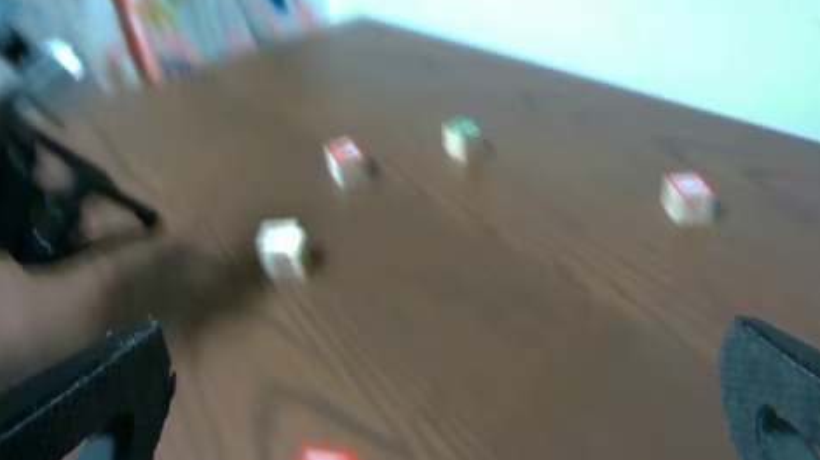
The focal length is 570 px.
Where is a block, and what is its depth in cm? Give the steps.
Position in the image: (688, 197)
Edge pixels: (660, 199), (714, 199)
Span in pixels = 714 - 660 = 54 px
Real span ≈ 4.5 cm
Distance from the camera = focal length × real span / span in pixels = 570 × 4.5 / 54 = 47.5 cm
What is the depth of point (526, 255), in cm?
46.9
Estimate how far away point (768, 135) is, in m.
0.607
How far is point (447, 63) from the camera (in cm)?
87.2
